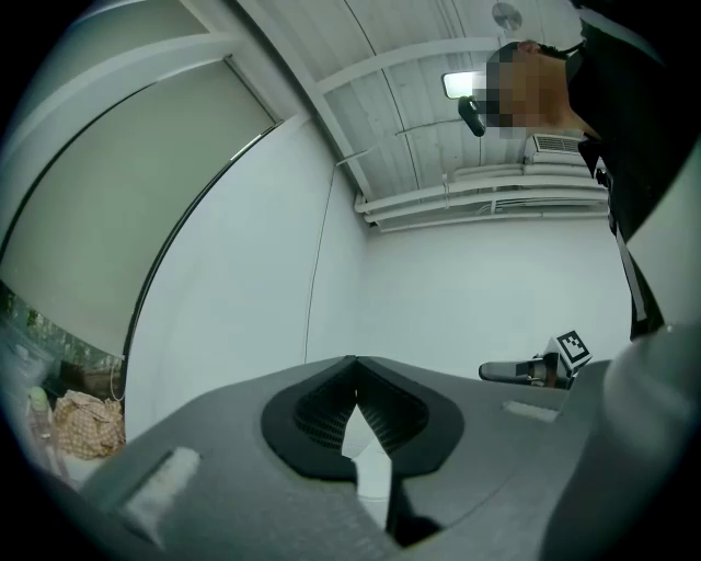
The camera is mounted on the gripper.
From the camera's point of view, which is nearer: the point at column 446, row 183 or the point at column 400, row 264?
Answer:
The point at column 446, row 183
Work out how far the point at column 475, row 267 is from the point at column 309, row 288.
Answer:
1.49 m
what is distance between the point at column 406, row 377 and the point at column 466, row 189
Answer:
1.73 m
